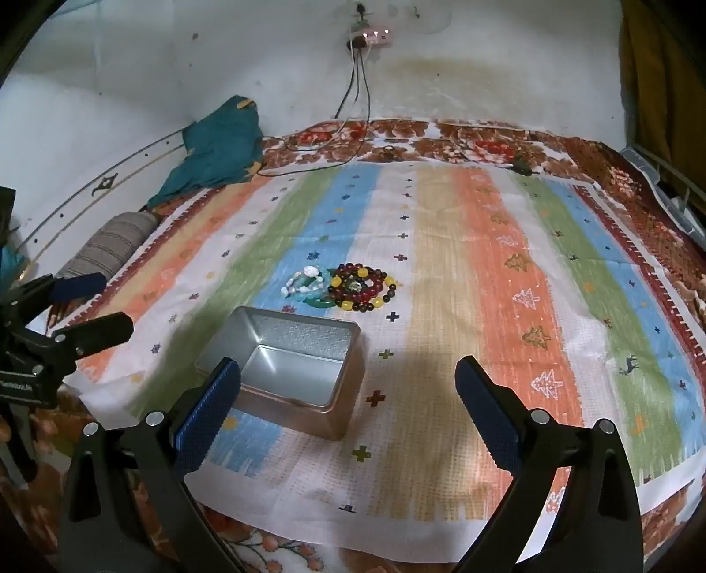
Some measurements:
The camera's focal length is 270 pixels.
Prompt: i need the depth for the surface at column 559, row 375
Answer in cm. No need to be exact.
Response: About 23 centimetres from the camera.

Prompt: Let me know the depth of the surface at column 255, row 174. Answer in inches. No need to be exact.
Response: It's roughly 33 inches from the lens.

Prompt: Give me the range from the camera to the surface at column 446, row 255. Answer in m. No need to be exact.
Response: That's 0.40 metres.

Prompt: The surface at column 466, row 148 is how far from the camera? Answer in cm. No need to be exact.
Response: Looks like 76 centimetres.

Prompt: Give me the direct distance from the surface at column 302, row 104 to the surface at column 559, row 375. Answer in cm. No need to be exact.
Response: 122 centimetres or so.

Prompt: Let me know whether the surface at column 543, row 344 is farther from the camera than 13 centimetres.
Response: Yes

